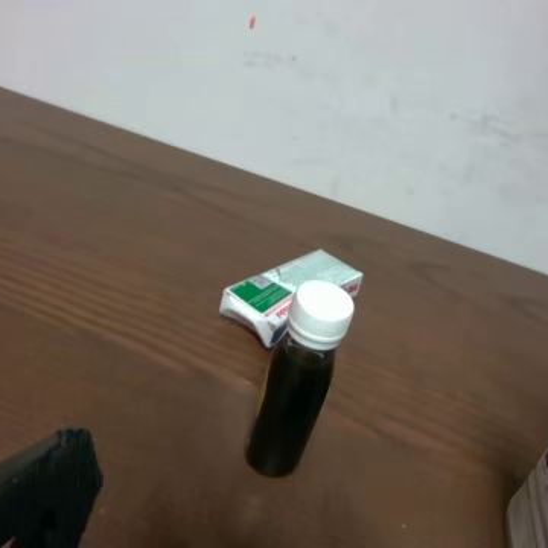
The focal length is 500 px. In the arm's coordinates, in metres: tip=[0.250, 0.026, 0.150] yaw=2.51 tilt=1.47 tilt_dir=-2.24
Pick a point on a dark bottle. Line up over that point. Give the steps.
Dark bottle: pixel (321, 309)
Going straight down, the gripper lands: below the image
Offset right in the image ≈ 0.018 m
Offset up in the image ≈ 0.123 m
Image right, in the arm's axes = (cos(yaw), sin(yaw)) = (cos(2.51), sin(2.51)) = (-0.807, 0.590)
Image up, in the arm's axes = (-sin(yaw), cos(yaw)) = (-0.590, -0.807)
Move = offset right * image right + offset up * image up = 0.018 * (-0.807, 0.590) + 0.123 * (-0.590, -0.807) = (-0.087, -0.089) m
Goal = tip + move = (0.250, 0.026) + (-0.087, -0.089) = (0.163, -0.063) m
Length of the move = sqrt((-0.087)^2 + (-0.089)^2) = 0.124 m
Lined up before the move (within 0.02 m)? 0.124 >= 0.02, so no
